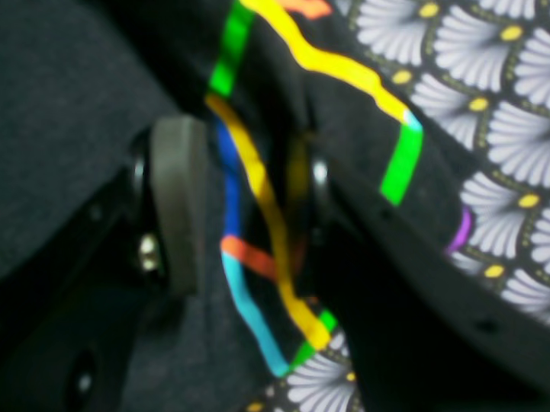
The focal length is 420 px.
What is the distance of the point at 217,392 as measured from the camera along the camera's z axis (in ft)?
0.45

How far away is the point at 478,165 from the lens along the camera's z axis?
0.493 feet

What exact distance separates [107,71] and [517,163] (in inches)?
5.54

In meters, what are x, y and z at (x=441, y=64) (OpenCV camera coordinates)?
(0.058, -0.050, 0.149)

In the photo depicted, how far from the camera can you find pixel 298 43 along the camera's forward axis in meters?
0.11

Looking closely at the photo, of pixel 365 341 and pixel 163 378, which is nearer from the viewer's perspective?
pixel 365 341

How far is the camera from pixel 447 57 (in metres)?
0.15

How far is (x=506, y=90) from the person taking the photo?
0.15 meters

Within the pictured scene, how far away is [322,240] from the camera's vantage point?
0.294 ft

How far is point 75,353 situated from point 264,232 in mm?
72

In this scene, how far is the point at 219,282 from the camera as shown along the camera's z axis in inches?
5.21

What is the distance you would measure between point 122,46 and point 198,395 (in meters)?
0.12

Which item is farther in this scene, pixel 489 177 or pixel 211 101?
pixel 489 177

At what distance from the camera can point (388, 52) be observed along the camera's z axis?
0.15 m

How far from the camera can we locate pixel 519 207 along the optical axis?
15.1 centimetres

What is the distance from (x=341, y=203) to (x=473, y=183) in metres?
0.09

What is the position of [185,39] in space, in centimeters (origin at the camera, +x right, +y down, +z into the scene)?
(-2.7, -5.0, 12.1)

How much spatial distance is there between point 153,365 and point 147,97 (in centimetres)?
8.5

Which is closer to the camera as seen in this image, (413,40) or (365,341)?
(365,341)

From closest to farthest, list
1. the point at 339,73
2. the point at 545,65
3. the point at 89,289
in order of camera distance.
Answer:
the point at 89,289 < the point at 339,73 < the point at 545,65

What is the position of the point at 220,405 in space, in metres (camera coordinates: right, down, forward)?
(-0.018, 0.065, 0.140)

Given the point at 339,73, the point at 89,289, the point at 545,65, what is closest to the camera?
the point at 89,289

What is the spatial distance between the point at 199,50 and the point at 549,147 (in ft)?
0.40
